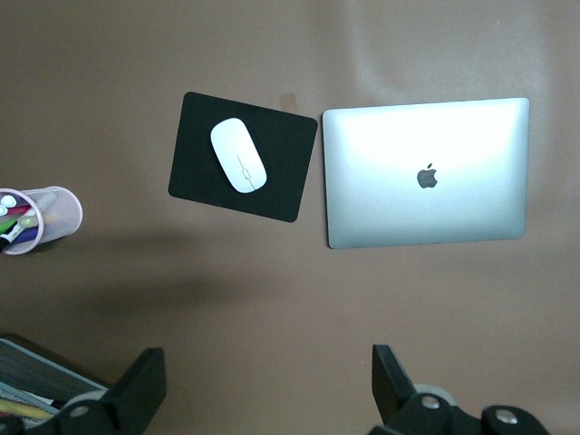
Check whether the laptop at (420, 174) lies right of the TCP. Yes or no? yes
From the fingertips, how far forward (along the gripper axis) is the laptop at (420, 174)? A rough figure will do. 37 cm
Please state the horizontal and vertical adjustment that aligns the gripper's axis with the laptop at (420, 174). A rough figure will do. right 20 cm, up 10 cm
